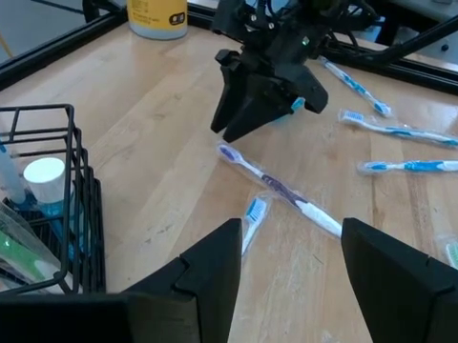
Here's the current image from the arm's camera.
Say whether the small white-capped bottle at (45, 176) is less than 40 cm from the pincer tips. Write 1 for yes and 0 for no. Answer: 1
